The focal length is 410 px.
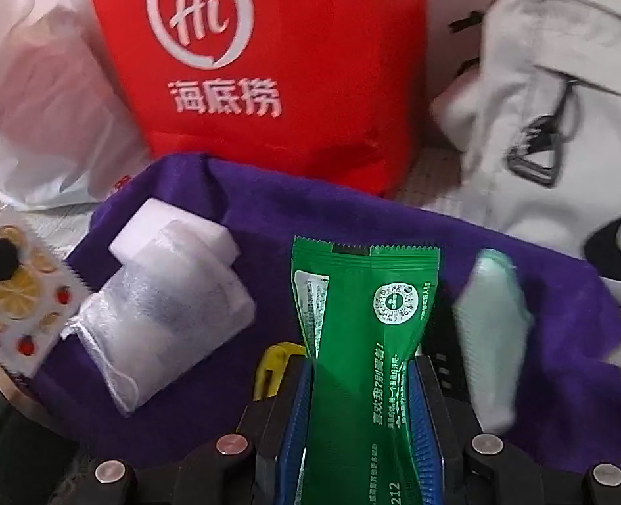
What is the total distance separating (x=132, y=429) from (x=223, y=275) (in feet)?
0.351

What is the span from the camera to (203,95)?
0.267 meters

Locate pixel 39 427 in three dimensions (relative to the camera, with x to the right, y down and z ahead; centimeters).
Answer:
(-15.3, 9.2, 17.1)

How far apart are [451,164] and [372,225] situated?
4.69 inches

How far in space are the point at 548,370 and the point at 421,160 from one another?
21.2cm

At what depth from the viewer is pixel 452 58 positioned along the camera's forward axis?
28.5 centimetres

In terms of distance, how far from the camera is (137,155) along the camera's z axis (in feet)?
1.200

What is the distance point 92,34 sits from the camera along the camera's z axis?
1.145ft

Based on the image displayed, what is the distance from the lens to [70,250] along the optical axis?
0.325 m

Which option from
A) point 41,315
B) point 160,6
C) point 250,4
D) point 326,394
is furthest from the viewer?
point 160,6

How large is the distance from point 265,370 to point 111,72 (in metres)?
0.327

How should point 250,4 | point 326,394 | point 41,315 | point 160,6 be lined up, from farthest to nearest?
1. point 160,6
2. point 250,4
3. point 41,315
4. point 326,394

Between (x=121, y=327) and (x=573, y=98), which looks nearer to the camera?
(x=573, y=98)

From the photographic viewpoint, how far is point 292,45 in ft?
0.689

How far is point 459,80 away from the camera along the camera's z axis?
24.8 cm

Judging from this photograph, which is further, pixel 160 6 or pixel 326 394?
pixel 160 6

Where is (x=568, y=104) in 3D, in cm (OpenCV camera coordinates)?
(13.7, -8.2, 17.6)

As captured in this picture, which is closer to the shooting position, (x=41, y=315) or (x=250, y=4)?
(x=41, y=315)

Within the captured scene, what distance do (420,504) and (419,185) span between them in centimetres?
25.4

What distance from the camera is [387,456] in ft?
0.347

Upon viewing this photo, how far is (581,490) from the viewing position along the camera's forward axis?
2.30 inches

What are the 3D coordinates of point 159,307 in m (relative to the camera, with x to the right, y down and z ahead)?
(-0.092, 0.032, 0.233)

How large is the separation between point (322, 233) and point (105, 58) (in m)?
0.296
